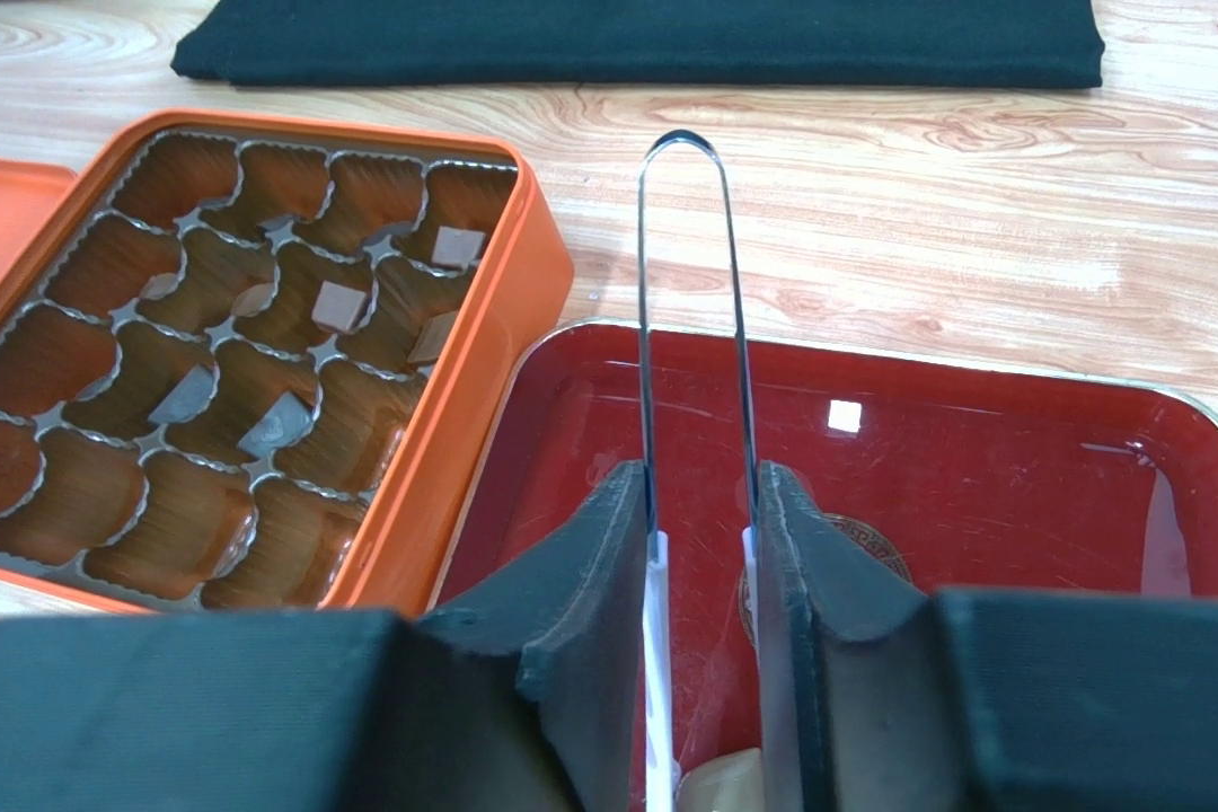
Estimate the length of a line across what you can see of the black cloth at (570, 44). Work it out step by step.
Actual size ≈ 46.7 cm
Edges: (178, 44), (1102, 44)
Size in the image = 1102 - 178 = 924 px
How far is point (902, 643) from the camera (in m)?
0.040
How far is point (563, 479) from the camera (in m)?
0.261
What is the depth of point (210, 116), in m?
0.291
